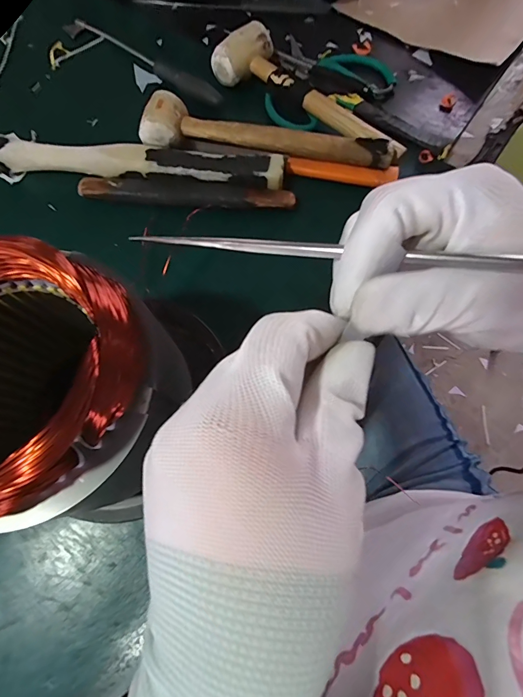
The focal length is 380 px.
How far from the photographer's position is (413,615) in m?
0.227

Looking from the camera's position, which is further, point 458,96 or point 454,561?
point 458,96

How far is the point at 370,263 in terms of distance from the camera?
15.1 cm

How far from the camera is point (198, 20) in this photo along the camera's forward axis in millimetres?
526

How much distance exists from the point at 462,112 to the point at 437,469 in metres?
0.444

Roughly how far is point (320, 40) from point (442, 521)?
60.0 cm

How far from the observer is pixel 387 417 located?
0.523 metres

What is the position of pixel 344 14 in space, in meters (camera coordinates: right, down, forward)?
(0.117, -0.469, 0.530)

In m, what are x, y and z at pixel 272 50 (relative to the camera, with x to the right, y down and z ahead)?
(0.013, -0.370, 0.468)

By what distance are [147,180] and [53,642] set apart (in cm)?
42.7

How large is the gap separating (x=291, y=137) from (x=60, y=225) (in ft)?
0.864

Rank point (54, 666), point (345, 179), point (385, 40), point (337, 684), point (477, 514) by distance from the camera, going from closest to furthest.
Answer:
point (337, 684) < point (477, 514) < point (54, 666) < point (345, 179) < point (385, 40)

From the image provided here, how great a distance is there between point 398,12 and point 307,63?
7.17 inches

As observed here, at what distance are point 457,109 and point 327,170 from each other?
206 mm

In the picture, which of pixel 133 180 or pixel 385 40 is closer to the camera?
pixel 133 180

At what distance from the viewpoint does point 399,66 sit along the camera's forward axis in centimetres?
50.1

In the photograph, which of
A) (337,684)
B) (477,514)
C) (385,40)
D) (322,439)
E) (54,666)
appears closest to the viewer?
(322,439)

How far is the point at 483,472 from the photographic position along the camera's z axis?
0.504 meters

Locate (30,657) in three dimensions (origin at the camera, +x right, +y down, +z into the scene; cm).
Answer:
(-18.2, 24.3, 29.8)

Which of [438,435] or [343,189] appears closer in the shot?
[343,189]

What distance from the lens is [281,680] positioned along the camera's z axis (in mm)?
118

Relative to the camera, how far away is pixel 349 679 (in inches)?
8.85

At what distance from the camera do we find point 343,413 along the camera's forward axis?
14.0cm
